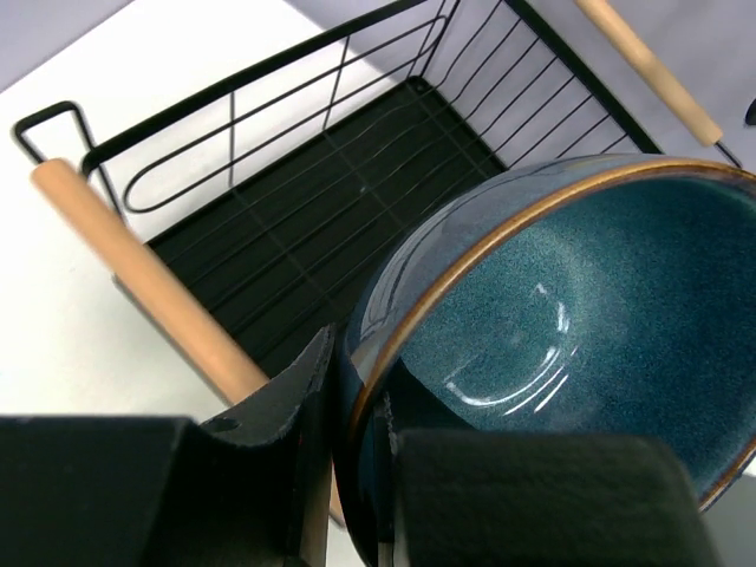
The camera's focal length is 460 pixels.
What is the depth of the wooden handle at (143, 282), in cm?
19.9
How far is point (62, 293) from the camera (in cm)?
39.6
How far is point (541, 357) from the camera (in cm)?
18.0
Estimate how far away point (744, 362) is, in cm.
14.8
